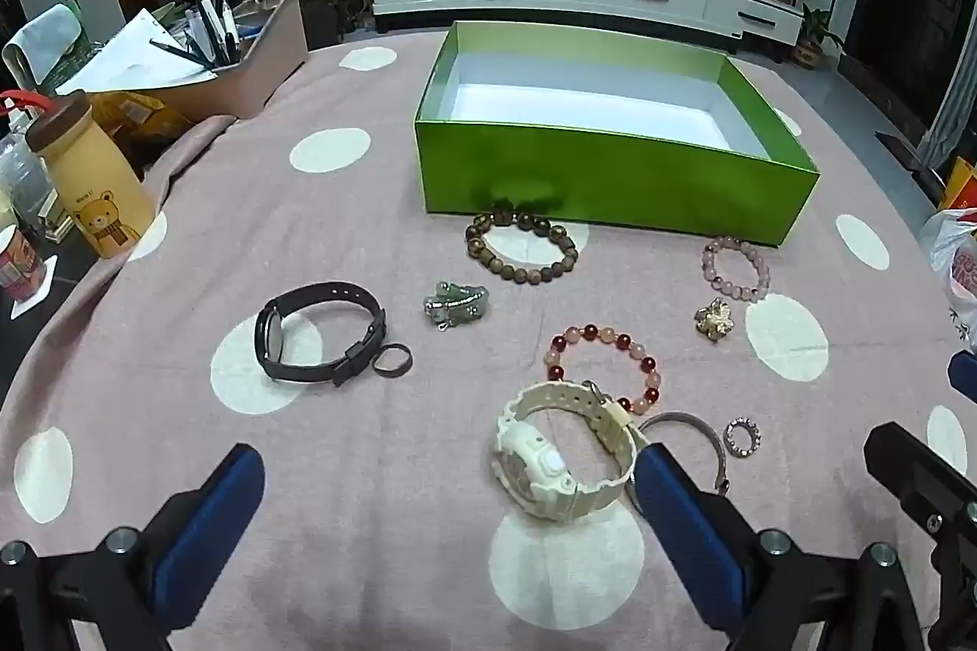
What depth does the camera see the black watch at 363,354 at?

22.9 cm

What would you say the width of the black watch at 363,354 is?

7.0 cm

